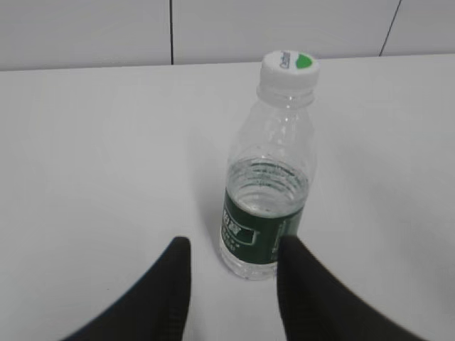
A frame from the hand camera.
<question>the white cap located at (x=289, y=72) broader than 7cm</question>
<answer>no</answer>
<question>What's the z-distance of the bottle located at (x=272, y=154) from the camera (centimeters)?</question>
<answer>about 21cm</answer>
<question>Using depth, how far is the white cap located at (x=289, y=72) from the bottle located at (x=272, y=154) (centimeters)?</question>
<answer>about 5cm</answer>
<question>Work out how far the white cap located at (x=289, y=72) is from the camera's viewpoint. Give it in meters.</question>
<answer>about 0.18m</answer>
